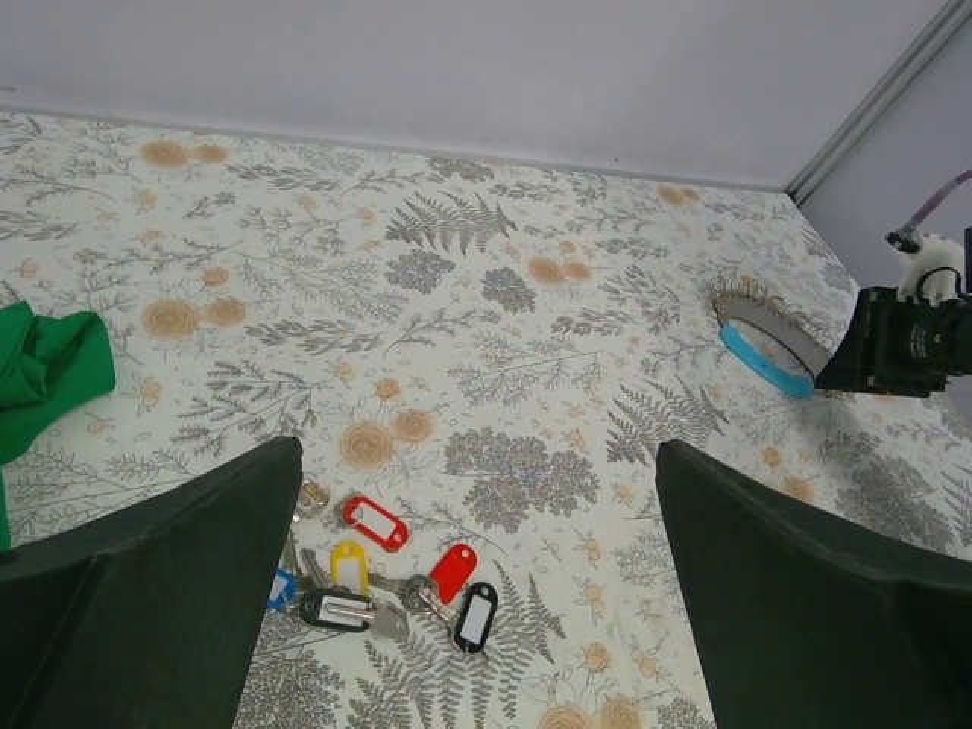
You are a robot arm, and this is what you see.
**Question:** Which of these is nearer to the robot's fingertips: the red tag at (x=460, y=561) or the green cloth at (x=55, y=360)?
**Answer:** The red tag.

